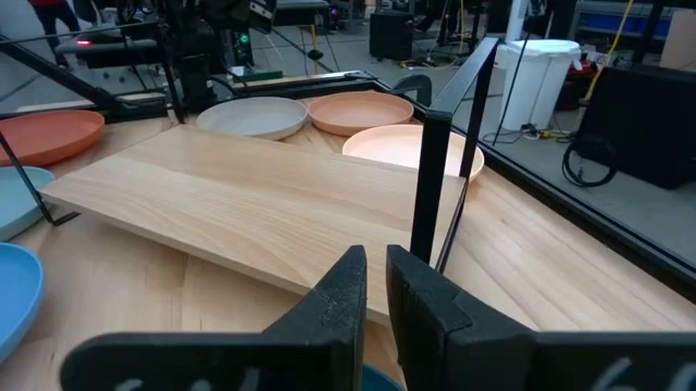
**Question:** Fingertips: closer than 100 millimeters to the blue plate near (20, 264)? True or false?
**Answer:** False

